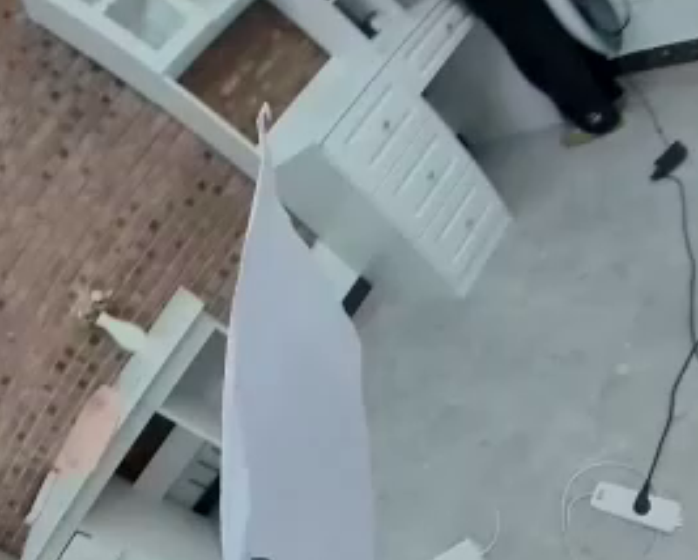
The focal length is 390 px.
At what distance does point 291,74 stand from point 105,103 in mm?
788

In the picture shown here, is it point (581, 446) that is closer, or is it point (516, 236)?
point (581, 446)

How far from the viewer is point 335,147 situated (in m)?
1.23

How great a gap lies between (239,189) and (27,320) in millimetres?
1104

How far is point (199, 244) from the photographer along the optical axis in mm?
1689

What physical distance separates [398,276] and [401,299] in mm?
159

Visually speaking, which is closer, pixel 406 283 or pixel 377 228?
pixel 377 228

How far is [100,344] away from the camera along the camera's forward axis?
4.942 ft

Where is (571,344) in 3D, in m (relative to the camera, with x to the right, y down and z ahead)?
(0.645, 0.159, 1.131)

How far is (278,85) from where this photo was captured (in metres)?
1.67

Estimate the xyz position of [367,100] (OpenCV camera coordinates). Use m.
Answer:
(0.070, -0.548, 1.245)

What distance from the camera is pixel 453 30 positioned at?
137.9cm

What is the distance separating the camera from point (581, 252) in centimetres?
129.3

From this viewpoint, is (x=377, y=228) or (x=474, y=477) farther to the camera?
(x=377, y=228)

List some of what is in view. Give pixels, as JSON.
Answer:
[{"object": "paper", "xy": [283, 380]}]

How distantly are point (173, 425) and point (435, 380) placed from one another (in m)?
1.07

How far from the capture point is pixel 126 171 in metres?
1.52

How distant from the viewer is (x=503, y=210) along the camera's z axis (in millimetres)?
1540
